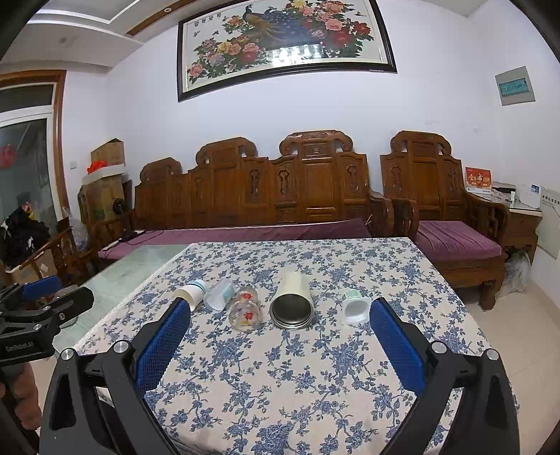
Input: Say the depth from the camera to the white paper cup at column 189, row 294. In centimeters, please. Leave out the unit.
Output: 50.0
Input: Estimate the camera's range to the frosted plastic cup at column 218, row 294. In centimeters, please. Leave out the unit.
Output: 50.7
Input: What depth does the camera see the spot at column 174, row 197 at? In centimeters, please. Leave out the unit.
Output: 179.2
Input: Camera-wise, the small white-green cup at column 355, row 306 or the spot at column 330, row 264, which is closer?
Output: small white-green cup at column 355, row 306
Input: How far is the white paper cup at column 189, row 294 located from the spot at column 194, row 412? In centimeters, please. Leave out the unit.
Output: 30.2
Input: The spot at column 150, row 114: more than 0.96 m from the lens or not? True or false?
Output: true
